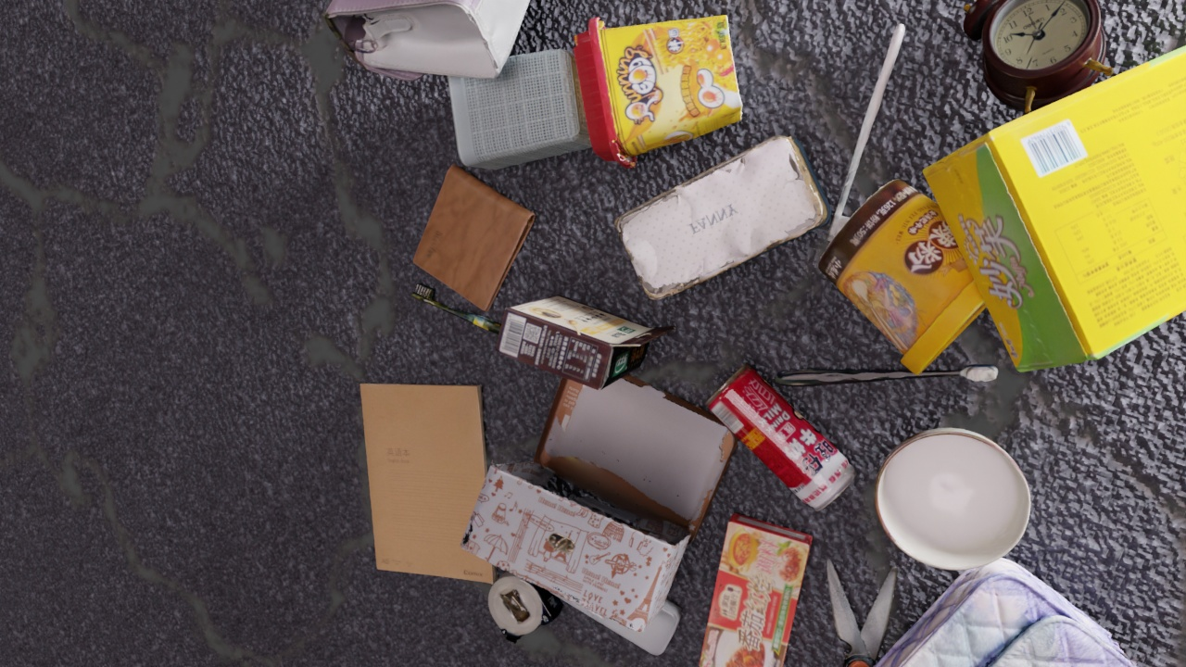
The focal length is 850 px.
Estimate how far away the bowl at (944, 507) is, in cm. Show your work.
Edge pixels: (875, 498), (1031, 498)
True size ≈ 12.7 cm
Size in the image = 1031 - 875 = 156 px
Distance from the camera = focal length * true size / size in the image = 850 * 12.7 / 156 = 69.2 cm
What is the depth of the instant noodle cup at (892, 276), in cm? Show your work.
Edge pixels: (857, 209), (963, 330)
True size ≈ 12.5 cm
Size in the image = sqrt((963 - 857)^2 + (330 - 209)^2) = 161 px
Distance from the camera = focal length * true size / size in the image = 850 * 12.5 / 161 = 66.0 cm
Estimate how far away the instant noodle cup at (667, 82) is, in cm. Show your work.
Edge pixels: (580, 93), (739, 94)
True size ≈ 13.4 cm
Size in the image = sqrt((739 - 580)^2 + (94 - 93)^2) = 159 px
Distance from the camera = focal length * true size / size in the image = 850 * 13.4 / 159 = 71.6 cm
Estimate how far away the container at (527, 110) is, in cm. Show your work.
Edge pixels: (453, 123), (581, 99)
True size ≈ 11.7 cm
Size in the image = sqrt((581 - 453)^2 + (123 - 99)^2) = 130 px
Distance from the camera = focal length * true size / size in the image = 850 * 11.7 / 130 = 76.5 cm
